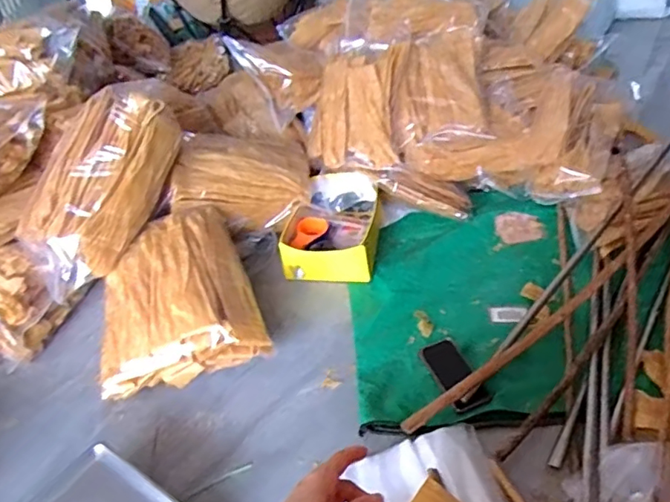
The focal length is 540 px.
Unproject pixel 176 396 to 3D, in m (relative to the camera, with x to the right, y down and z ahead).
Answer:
(-0.328, 0.302, 1.117)

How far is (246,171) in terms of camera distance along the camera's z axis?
1339 millimetres

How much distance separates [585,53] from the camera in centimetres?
173.6

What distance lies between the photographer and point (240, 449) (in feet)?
3.28

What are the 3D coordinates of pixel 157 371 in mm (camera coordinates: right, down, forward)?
(-348, 237, 1060)

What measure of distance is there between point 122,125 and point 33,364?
1.862 ft

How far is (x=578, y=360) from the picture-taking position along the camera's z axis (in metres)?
1.02

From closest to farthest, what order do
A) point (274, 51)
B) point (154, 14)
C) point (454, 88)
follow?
point (454, 88), point (274, 51), point (154, 14)

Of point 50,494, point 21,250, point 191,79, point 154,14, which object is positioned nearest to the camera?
point 50,494

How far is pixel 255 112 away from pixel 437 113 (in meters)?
0.54

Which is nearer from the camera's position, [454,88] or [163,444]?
[163,444]

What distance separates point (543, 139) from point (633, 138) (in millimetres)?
461

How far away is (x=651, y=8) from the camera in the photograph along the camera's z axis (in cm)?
235.1

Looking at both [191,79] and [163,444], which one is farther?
[191,79]

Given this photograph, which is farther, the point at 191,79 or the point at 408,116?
the point at 191,79

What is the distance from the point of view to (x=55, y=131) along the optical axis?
1365 millimetres

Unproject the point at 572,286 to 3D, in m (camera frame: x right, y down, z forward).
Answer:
(0.522, 0.078, 1.186)

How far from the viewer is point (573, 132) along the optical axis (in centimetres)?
133.6

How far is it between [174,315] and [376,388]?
42.2cm

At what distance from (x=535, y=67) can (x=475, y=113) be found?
288 millimetres

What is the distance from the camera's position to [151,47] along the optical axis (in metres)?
1.81

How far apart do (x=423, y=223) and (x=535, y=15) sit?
86.1 centimetres

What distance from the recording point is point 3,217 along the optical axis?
1.29m
